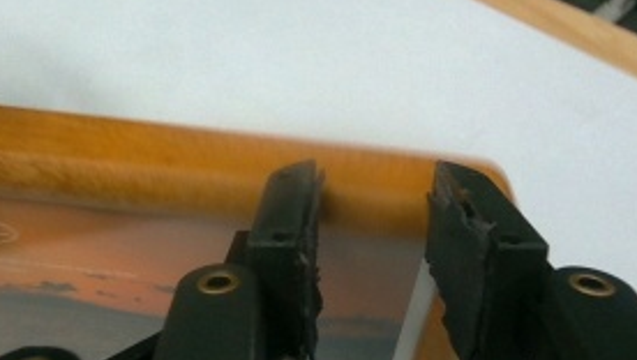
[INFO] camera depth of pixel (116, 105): 29 cm
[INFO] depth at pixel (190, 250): 12 cm
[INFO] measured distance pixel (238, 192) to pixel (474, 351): 5 cm
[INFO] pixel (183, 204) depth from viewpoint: 10 cm
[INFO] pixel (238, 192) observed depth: 10 cm
